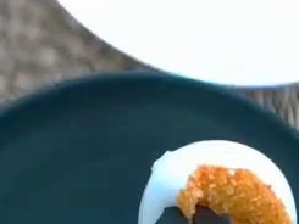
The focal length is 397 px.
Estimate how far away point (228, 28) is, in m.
0.17
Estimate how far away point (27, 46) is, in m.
0.17
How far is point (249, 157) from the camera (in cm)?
11.3
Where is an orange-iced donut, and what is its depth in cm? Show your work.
Location: (227, 206)
Edges: (148, 183), (295, 210)
Apparent size = √((295 - 148)² + (210 - 183)²) = 149 px
Real size ≈ 4.3 cm
Depth = focal length · real size / apparent size = 397 · 4.3 / 149 = 11.5 cm
